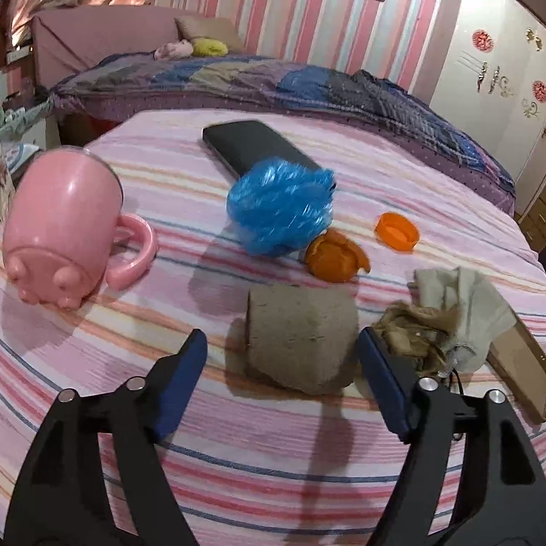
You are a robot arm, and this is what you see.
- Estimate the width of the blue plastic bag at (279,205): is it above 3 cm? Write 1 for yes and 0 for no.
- 1
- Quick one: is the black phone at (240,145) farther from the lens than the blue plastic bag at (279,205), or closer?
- Farther
